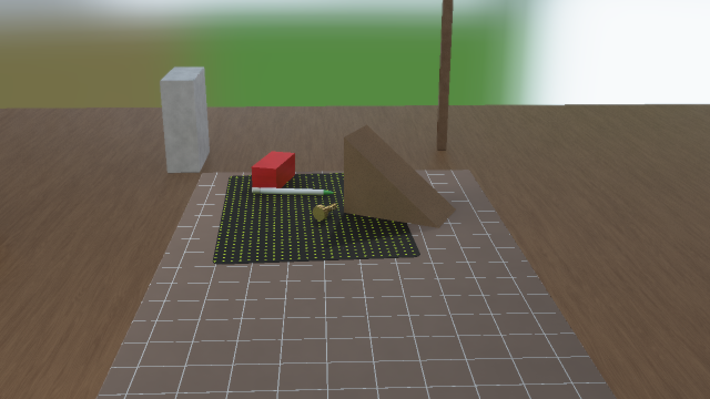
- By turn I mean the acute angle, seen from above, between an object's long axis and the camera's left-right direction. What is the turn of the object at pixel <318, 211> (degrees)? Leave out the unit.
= 54
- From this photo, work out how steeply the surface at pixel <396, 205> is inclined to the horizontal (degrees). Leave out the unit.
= 90
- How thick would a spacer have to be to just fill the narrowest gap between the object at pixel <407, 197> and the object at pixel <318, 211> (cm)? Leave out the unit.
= 1.1
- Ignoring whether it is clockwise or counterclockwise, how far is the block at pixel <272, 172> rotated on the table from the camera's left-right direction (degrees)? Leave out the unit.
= 76
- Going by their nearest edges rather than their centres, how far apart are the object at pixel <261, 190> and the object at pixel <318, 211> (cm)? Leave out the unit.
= 7.9
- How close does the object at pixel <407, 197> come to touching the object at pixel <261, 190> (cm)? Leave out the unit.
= 4.6
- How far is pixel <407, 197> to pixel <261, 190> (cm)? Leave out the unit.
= 27.5
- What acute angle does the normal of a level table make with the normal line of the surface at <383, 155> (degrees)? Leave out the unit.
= 38
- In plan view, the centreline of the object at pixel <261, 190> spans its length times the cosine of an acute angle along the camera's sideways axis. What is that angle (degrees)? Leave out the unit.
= 5
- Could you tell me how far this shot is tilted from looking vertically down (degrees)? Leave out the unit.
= 70
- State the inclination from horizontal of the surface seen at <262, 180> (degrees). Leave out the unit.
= 90
